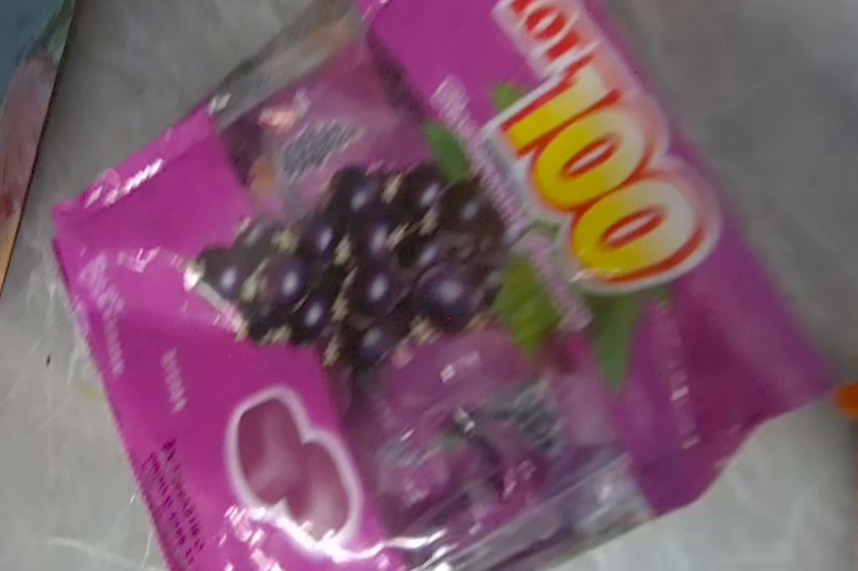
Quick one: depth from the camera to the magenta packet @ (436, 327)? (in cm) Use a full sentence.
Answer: In camera coordinates, the magenta packet @ (436, 327) has a depth of 15.4 centimeters.
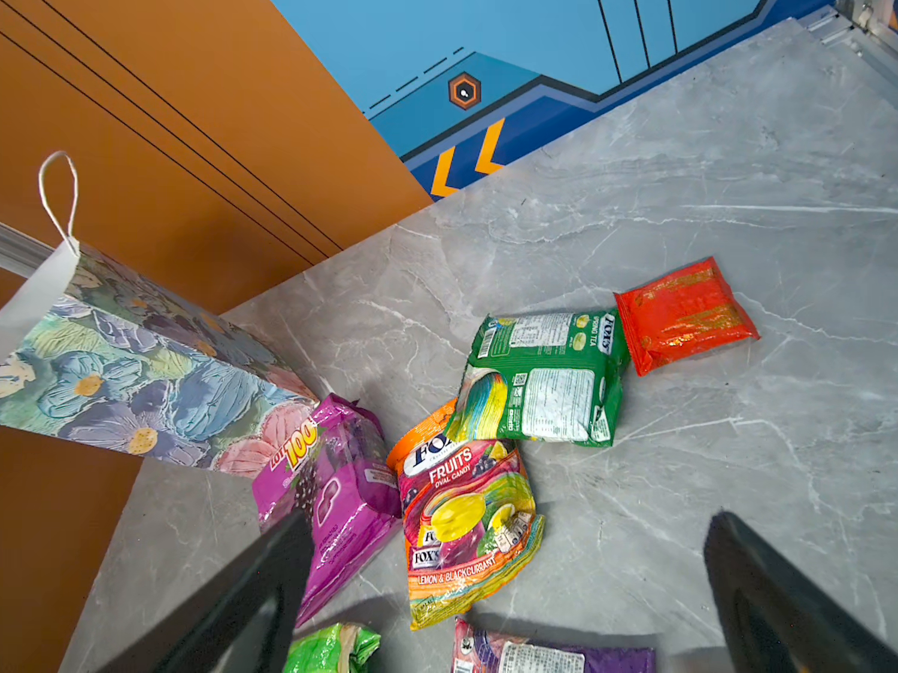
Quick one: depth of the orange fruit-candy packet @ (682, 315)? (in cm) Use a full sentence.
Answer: In camera coordinates, the orange fruit-candy packet @ (682, 315) has a depth of 34.4 centimeters.
